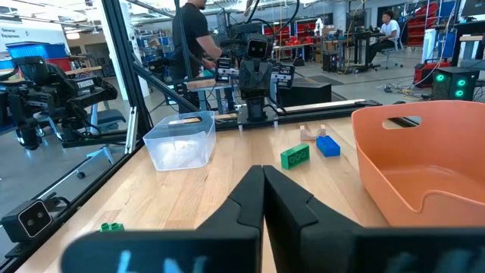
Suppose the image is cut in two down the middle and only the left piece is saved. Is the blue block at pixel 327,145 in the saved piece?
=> no
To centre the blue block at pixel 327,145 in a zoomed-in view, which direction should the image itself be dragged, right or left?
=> left
